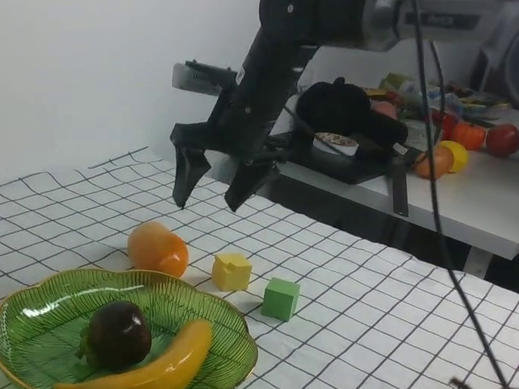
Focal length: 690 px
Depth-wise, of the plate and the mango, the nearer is the plate.
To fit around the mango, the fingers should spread three inches.
